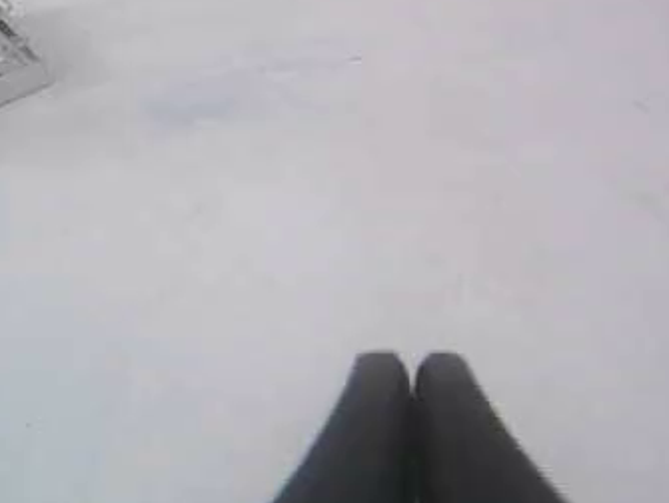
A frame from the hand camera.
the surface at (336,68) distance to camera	0.467 m
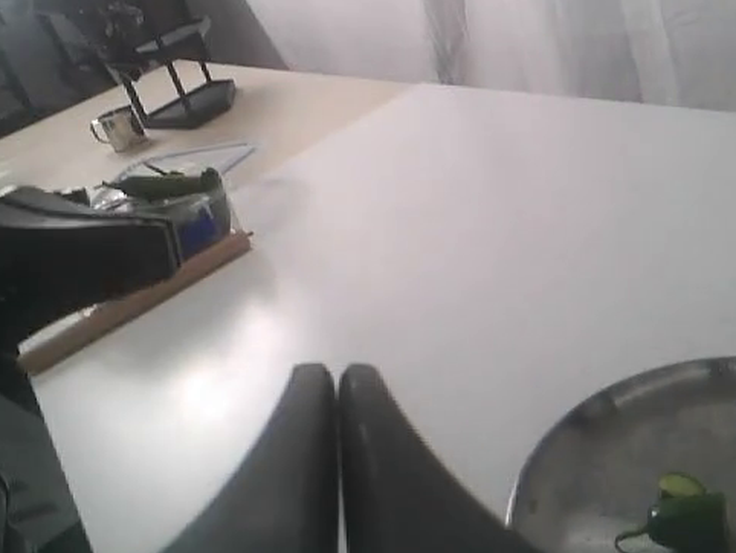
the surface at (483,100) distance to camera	1.150 m
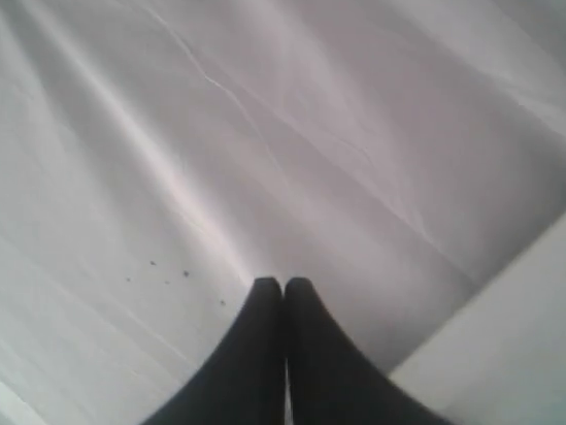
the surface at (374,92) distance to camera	0.748 m
